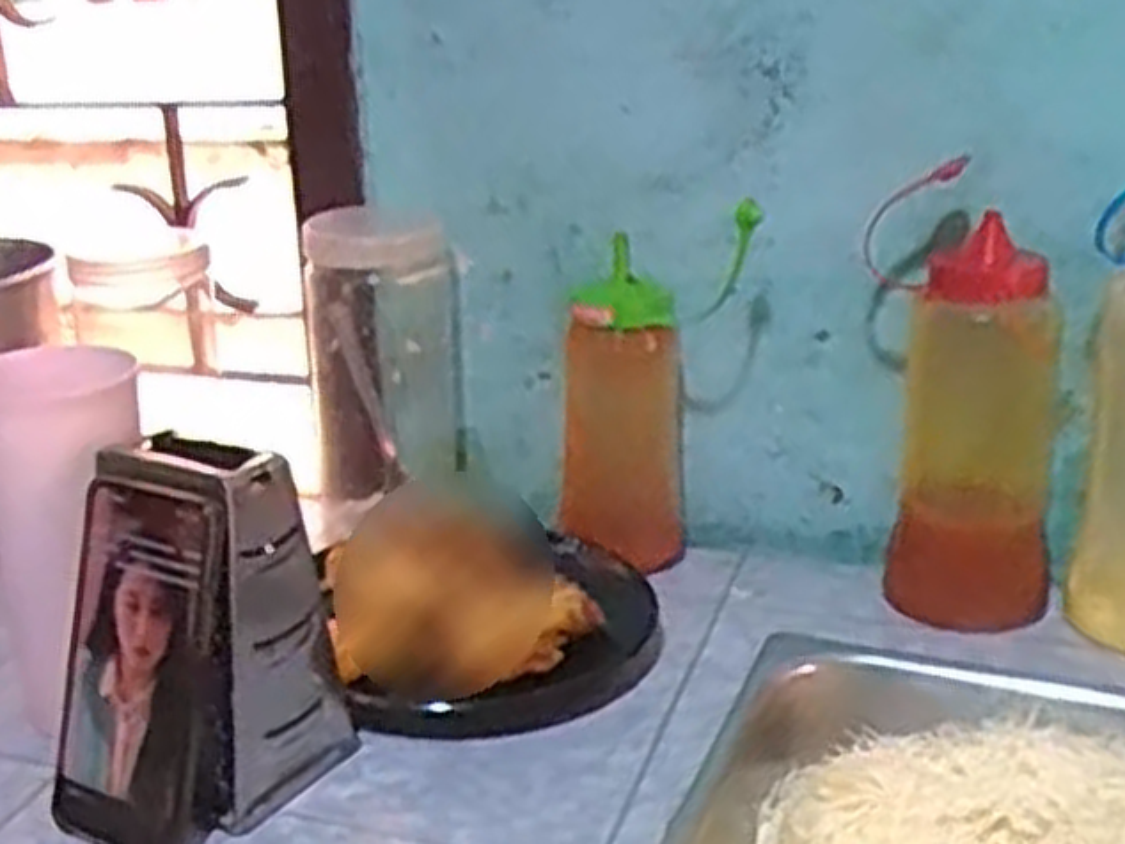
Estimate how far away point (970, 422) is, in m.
0.723
